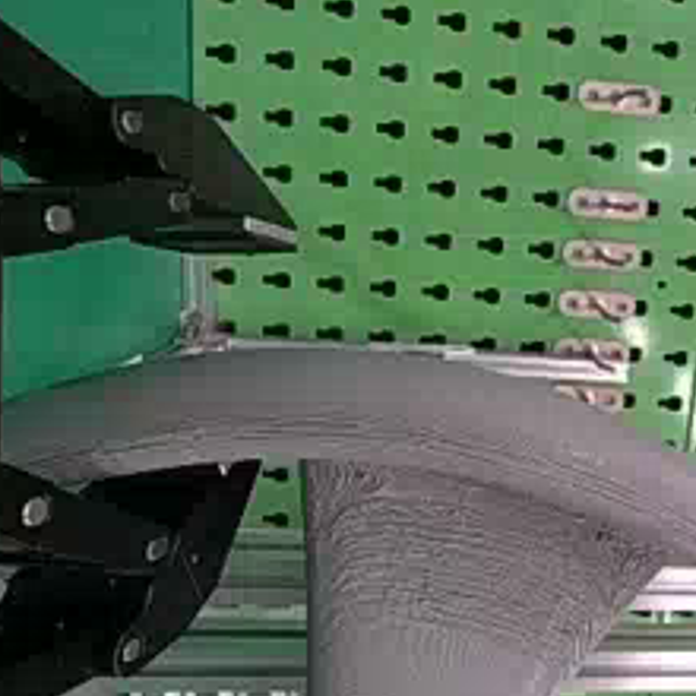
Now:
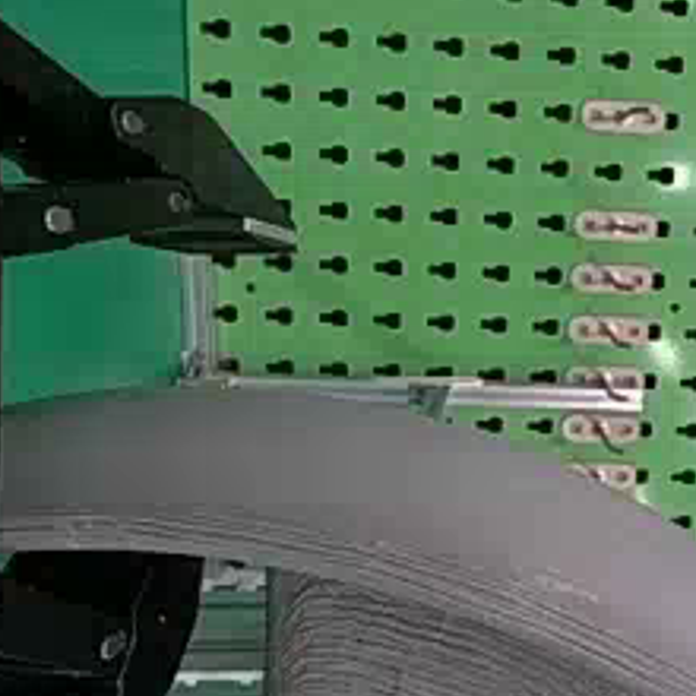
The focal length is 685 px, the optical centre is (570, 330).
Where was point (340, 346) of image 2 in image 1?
[336, 312]
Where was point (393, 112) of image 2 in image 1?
[395, 83]
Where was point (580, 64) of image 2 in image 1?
[579, 45]
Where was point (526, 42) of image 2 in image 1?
[527, 21]
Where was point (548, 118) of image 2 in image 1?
[546, 96]
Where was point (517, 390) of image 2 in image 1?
[506, 359]
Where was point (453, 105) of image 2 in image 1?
[454, 80]
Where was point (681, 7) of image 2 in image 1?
out of view
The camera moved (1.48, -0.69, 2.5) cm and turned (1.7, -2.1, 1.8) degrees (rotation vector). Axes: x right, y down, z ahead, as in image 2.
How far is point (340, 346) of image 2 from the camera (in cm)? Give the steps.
Same point in image 1: (336, 312)
Lens distortion: small
Without the rotation = (336, 312) rotated by (-1.7, 2.1, -1.8) degrees = (364, 339)
Parallax in x = 364 - 340 = 24 px
Pixels from centre = 364 - 570 = -206 px
Depth = (focal length × move right - pixels from centre × move ahead) / parallax = (685 × 1.48 - (-206) × 2.5) / 24 = (1013.8 - (-515)) / 24 = 1528.8 / 24 = 63.7 cm
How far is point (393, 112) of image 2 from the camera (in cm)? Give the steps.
Same point in image 1: (395, 83)
Lens distortion: small
Without the rotation = (395, 83) rotated by (-1.7, 2.1, -1.8) degrees = (416, 113)
Parallax in x = 416 - 393 = 23 px
Pixels from centre = 416 - 570 = -154 px
Depth = (focal length × move right - pixels from centre × move ahead) / parallax = (685 × 1.48 - (-154) × 2.5) / 23 = (1013.8 - (-385)) / 23 = 1398.8 / 23 = 60.8 cm
